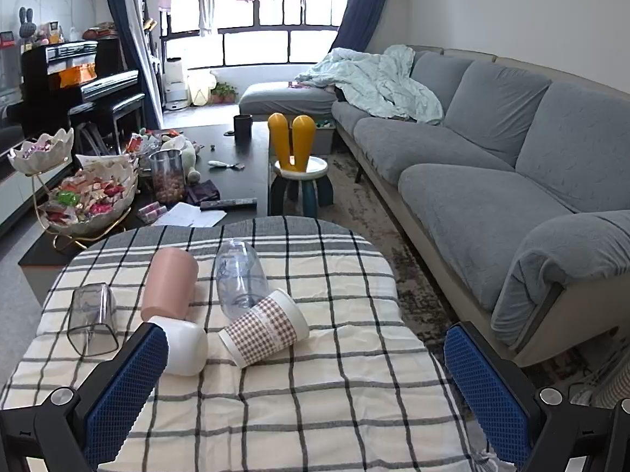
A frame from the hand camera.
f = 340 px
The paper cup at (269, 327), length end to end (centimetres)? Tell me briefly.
About 9.5 cm.

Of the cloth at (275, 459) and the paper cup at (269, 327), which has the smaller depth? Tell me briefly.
Going with the cloth.

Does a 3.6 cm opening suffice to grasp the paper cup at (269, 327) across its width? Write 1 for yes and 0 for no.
0

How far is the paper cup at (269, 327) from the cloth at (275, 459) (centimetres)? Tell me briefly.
Best guess: 15.1 cm.

